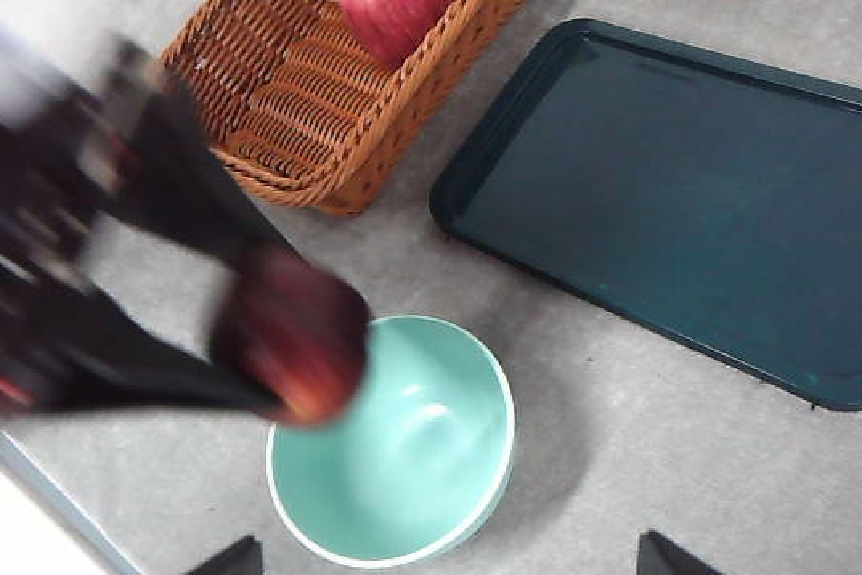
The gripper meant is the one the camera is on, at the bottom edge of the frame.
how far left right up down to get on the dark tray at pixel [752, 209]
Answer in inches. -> Right by 6.0 inches, up by 0.8 inches
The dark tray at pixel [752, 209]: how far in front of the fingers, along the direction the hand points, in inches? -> 10.7 inches
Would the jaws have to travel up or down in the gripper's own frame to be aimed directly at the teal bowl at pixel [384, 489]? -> Down
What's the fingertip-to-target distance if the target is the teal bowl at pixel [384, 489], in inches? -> 10.2 inches
